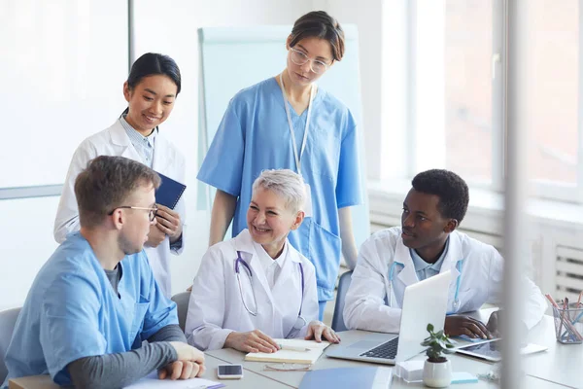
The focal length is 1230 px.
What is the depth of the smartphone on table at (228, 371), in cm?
305.6
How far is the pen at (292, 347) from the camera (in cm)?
323.2
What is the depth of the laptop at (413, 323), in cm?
316.1
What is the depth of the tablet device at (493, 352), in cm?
327.3
